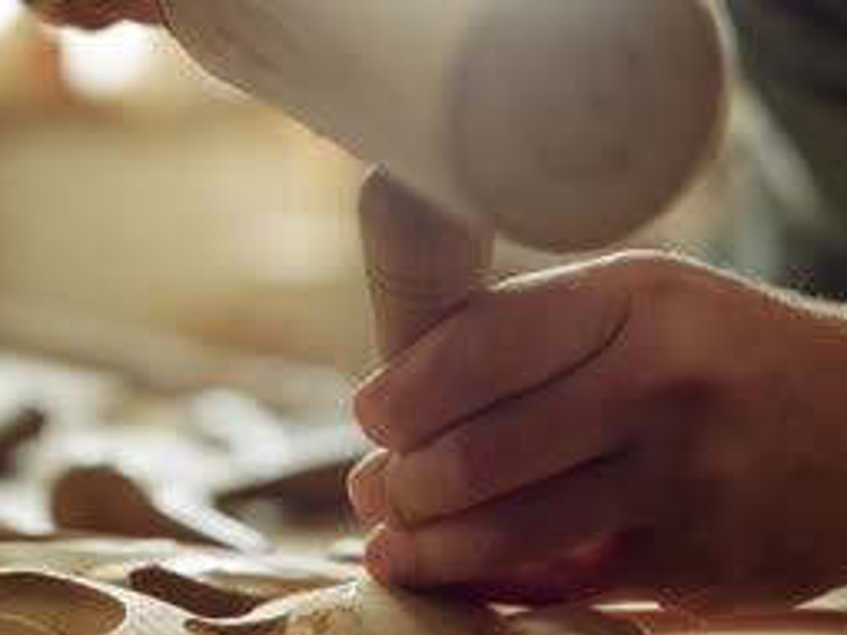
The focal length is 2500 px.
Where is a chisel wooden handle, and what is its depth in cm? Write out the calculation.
Location: (416, 260)
Opposite edges: (383, 171), (430, 327)
Apparent span = √((430 - 383)² + (327 - 171)²) = 163 px
Physical span ≈ 3.2 cm
Distance from the camera = focal length · physical span / apparent span = 2500 · 3.2 / 163 = 49.1 cm
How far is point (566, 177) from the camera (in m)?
0.419
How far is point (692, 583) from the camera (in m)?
0.511
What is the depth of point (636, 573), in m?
0.516
